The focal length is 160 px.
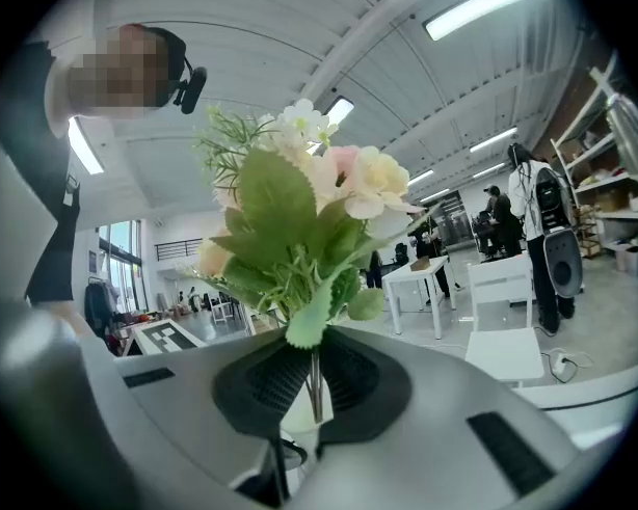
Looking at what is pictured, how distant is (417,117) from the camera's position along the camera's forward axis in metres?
1.726

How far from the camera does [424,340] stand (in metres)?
1.404

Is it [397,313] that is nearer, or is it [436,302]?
[436,302]

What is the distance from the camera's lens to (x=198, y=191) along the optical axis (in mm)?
2288

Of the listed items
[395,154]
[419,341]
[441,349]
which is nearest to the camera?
[441,349]

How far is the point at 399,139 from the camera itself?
2231mm

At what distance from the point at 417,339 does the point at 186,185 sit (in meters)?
3.931

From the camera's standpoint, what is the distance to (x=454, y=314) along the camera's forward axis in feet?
5.258

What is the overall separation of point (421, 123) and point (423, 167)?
192.5cm

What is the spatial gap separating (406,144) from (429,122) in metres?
0.646

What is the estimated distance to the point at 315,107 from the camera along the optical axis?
143.6 cm

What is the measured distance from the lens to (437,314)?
1305 mm

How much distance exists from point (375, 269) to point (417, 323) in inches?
58.18

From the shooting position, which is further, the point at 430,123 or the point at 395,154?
the point at 395,154

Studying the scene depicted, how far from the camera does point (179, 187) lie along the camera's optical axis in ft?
6.371

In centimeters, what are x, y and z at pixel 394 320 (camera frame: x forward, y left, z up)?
(173.9, -92.1, -80.7)

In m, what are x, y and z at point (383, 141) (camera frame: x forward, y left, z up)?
(2.315, -1.175, 2.032)

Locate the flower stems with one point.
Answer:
[315,387]
